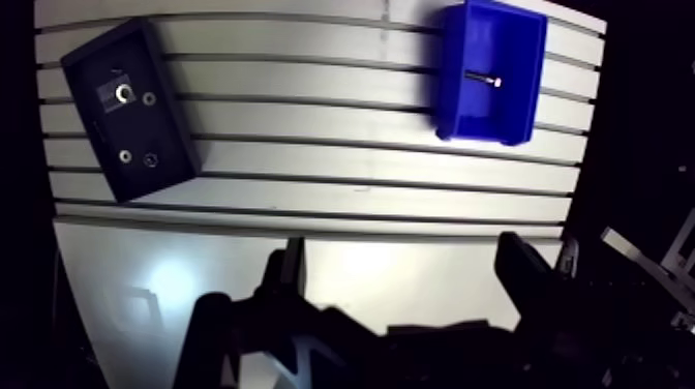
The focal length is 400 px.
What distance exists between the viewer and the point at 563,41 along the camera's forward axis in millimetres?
440

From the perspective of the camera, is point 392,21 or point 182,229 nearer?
point 392,21

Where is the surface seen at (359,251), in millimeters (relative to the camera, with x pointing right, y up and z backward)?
(36, -72, -535)

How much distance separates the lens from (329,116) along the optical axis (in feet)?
1.546

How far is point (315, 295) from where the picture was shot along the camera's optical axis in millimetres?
567

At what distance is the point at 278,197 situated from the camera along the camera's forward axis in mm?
510

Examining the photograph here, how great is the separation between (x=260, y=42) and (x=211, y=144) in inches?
5.48

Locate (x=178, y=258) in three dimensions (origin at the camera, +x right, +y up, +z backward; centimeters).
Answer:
(-21.7, -8.4, -52.7)

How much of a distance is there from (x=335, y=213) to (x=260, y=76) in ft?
0.665

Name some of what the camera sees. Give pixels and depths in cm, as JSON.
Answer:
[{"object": "black tray", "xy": [171, 125], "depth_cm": 45.8}, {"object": "blue bin", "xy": [487, 115], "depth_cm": 47.5}, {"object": "dark bolt", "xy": [482, 78], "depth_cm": 44.8}]

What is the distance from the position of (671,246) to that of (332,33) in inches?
97.73

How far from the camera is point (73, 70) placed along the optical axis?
1.336 feet

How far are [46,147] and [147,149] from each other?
0.578ft

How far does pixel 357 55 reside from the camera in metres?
0.443

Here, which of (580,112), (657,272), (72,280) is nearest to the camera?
(580,112)

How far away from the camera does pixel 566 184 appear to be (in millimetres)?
523

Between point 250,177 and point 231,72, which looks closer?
point 231,72

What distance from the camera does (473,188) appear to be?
524 mm
